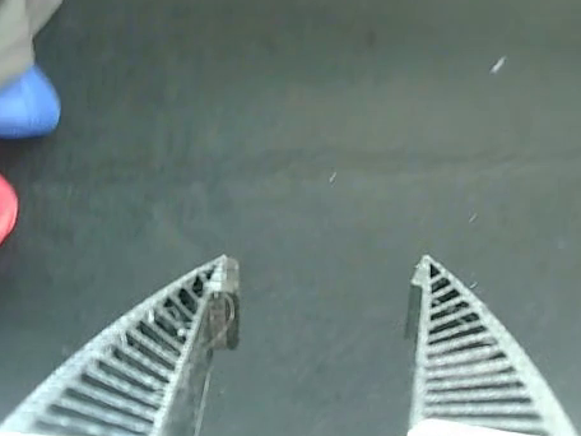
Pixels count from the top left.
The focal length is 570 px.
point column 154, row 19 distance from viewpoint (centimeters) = 29.6
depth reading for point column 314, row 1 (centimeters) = 34.3
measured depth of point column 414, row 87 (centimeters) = 33.7
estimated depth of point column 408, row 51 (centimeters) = 35.1
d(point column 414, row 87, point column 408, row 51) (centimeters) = 2.9
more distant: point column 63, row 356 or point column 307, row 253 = point column 307, row 253
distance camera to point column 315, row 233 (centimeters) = 26.8
